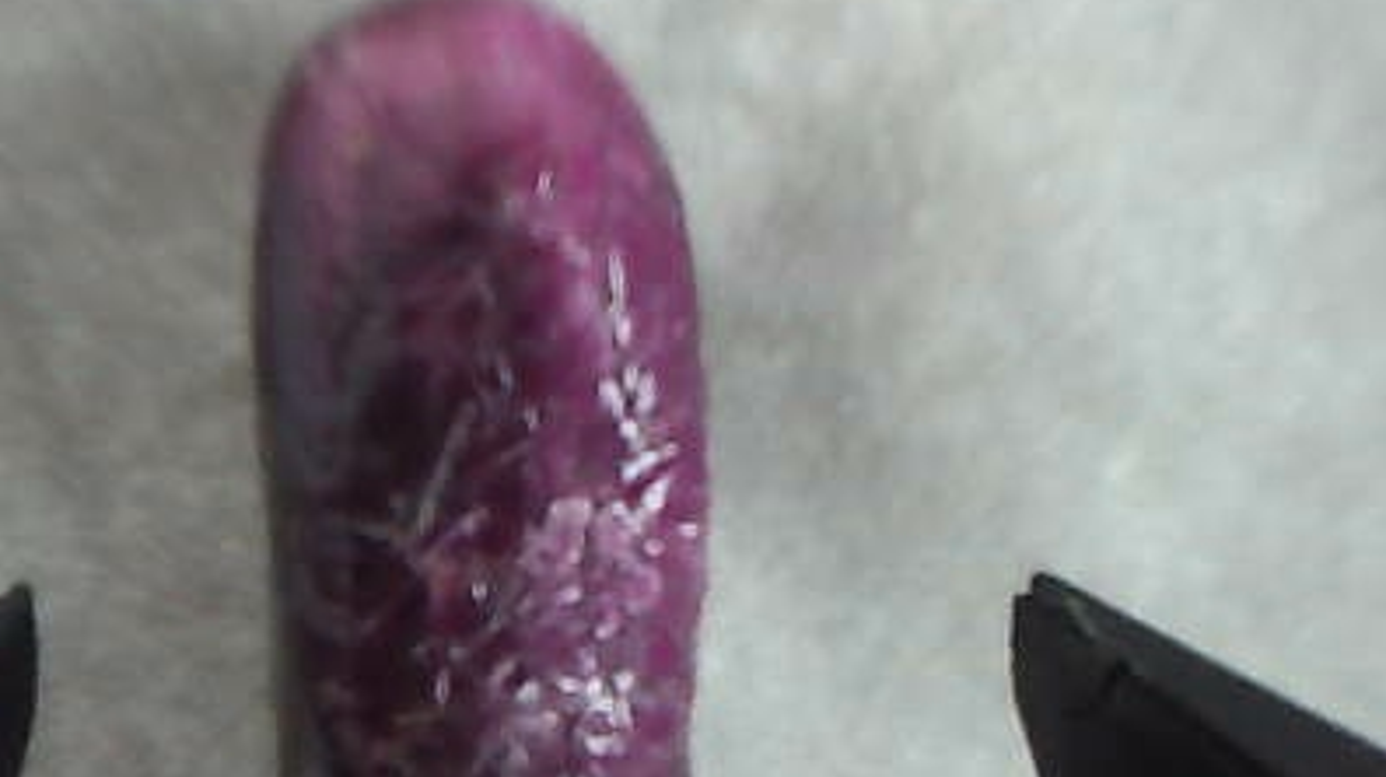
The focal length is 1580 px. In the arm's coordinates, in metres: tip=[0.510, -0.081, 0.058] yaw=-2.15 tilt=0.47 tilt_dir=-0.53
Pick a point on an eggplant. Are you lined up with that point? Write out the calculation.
Eggplant: pixel (484, 593)
Where the gripper would land: (528, 627)
Error right in the picture ≈ -0.004 m
Error up in the picture ≈ 0.003 m
Picture right, in the arm's axes = (cos(yaw), sin(yaw)) = (cos(-2.15), sin(-2.15)) = (-0.547, -0.837)
Picture up, in the arm's axes = (-sin(yaw), cos(yaw)) = (0.837, -0.547)
Move = error right × picture right + error up × picture up = -0.004 × (-0.547, -0.837) + 0.003 × (0.837, -0.547) = (0.005, 0.002) m
Goal = tip + move = (0.510, -0.081) + (0.005, 0.002) = (0.515, -0.079) m
Distance to move = √(0.005² + 0.002²) = 0.005 m
Lined up (within 0.02 m)? 0.005 < 0.02, so yes
